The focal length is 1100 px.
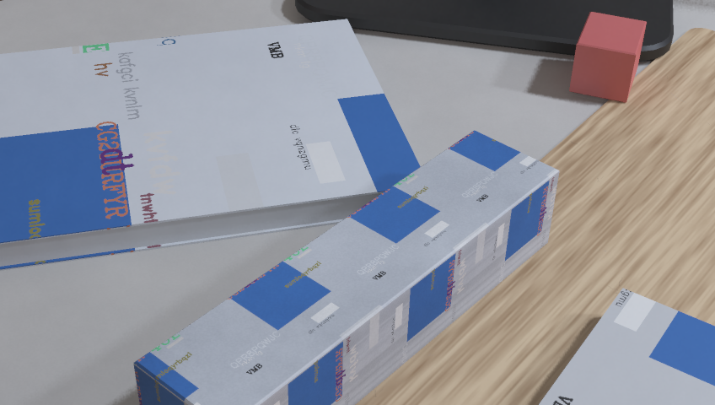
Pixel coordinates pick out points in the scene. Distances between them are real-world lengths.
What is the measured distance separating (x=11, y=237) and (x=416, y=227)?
171mm

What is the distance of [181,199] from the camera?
0.484 m

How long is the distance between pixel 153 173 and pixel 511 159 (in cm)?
16.1

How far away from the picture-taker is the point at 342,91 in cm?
55.8

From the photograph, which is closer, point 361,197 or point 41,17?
point 361,197

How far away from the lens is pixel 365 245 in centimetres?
41.9

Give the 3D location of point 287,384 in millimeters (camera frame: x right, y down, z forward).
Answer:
(-23, 60, 364)

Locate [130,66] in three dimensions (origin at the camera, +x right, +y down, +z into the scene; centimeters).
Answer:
(-11.8, -7.1, 57.3)

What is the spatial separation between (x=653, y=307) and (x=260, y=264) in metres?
0.164

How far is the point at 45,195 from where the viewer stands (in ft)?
1.591

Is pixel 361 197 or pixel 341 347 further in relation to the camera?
pixel 361 197

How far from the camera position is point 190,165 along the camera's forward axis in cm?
50.4

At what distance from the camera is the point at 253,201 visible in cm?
48.4

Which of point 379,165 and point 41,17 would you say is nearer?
point 379,165

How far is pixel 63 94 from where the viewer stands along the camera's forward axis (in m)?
0.551

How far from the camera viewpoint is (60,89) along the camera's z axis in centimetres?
55.4

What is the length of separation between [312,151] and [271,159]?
20 millimetres

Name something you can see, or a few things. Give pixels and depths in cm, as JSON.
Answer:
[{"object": "block", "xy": [607, 56], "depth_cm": 56.7}]
